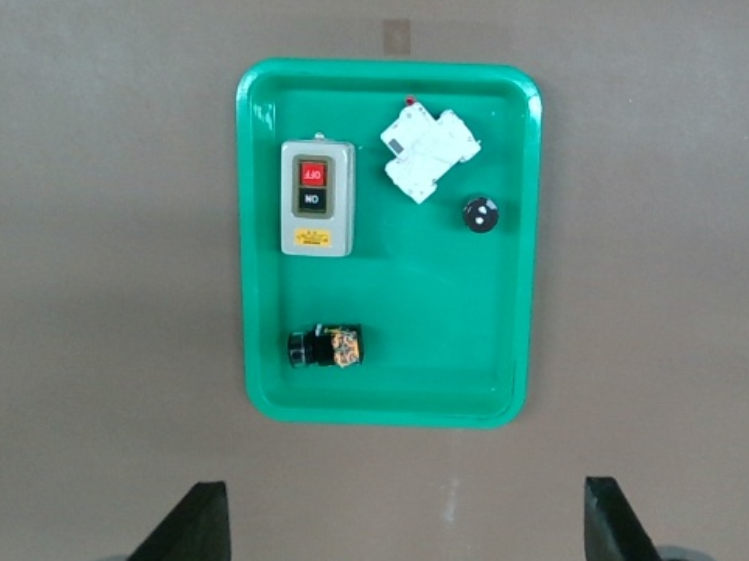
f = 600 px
Can you tell how far the green tray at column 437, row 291 is from the camera?
57.5 centimeters.
